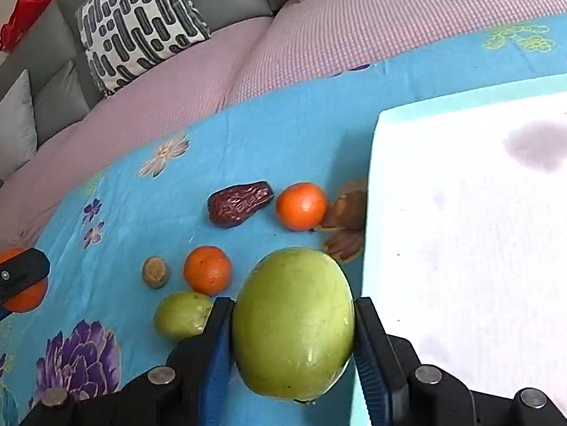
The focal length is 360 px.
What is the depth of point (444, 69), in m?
0.30
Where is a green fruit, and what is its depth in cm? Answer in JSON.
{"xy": [292, 321], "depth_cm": 9.6}
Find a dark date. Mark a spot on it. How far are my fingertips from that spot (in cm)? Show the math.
Where the fingertips would meet: at (292, 314), depth ≈ 12.9 cm
Dark date: at (239, 201), depth ≈ 28.5 cm
Forward = object depth - fingertip depth = 28.5 - 12.9 = 15.6 cm
Right of the fingertips ≈ -4.1 cm
Down from the fingertips ≈ -4.7 cm
Total distance = √(forward² + right² + down²) = √(15.6² + (-4.1)² + (-4.7)²) = 16.8 cm
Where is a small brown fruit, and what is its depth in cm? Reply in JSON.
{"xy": [156, 270], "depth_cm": 29.0}
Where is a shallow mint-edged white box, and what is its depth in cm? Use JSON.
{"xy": [551, 246], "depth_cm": 15.5}
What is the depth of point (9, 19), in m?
1.09
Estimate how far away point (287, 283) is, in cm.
10.4
